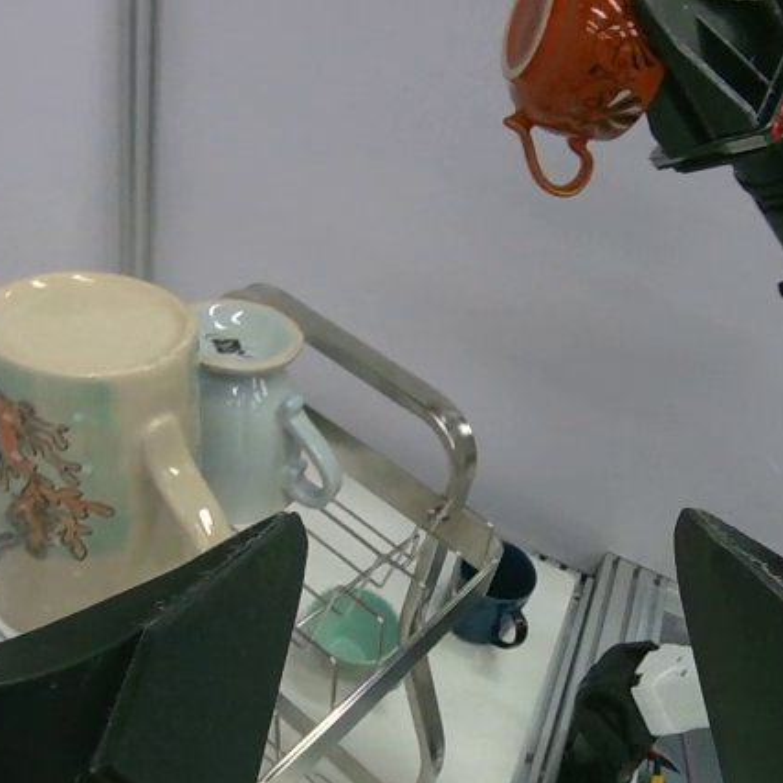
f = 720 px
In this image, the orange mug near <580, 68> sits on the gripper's right.
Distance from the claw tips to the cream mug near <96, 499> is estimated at 0.188 m.
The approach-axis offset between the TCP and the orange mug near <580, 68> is 0.250 m.
